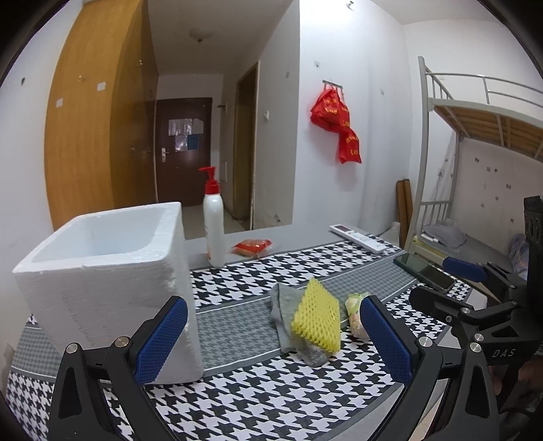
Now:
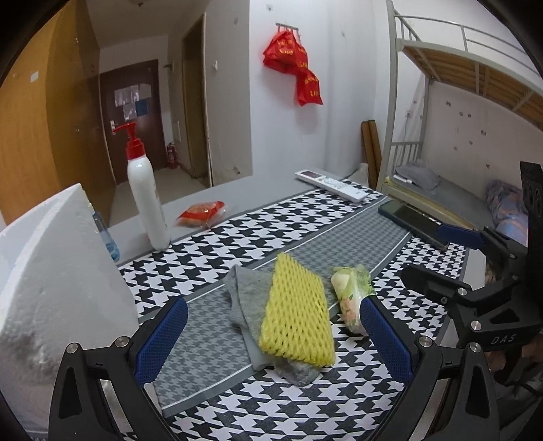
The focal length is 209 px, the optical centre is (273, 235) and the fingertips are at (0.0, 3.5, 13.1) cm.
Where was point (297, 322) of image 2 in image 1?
[317, 319]
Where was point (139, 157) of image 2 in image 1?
[215, 194]
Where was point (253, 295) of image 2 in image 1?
[289, 302]
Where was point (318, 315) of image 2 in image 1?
[332, 320]
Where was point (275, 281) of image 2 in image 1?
[306, 293]
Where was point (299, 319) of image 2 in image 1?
[319, 317]
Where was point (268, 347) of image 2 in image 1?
[297, 327]
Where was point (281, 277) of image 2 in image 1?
[310, 291]
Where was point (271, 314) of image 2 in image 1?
[302, 309]
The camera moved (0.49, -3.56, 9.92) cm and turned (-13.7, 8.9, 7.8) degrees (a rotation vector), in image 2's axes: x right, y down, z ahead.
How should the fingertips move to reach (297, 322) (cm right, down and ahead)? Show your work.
In image 1: (317, 319)
Lens distortion: small
Without the rotation = (317, 319) rotated by (13.7, -8.9, -7.8) degrees = (289, 260)
Disparity in y = 260 − 322 = -62 px
Pixels from centre = 260 − 235 = 25 px
Depth = (focal length × move down − pixels from centre × move ahead) ÷ disparity = (209 × (-3.56) − 25 × 9.92) ÷ (-62) = (-744.04 − 248) ÷ (-62) = -992.04 ÷ (-62) = 16.0 cm
Right of the camera ≈ 2.0 cm
Down from the camera ≈ 7.1 cm
From the fingertips = (right, down, depth) − fingertips = (2.0, 7.1, 16.0) − (0.0, 3.5, 13.1) = (2.0, 3.6, 2.9) cm
Would closing now pinch that exact spot? no
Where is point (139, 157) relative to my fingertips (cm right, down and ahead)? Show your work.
In image 1: (215, 194)
Lens distortion: too large to triangulate
Depth ≈ 22.9 cm
Right of the camera ≈ -18.2 cm
Down from the camera ≈ -10.7 cm
From the fingertips = (right, down, depth) − fingertips = (-18.2, -10.7, 22.9) − (0.0, 3.5, 13.1) = (-18.2, -14.2, 9.8) cm
Would closing now pinch that exact spot? no
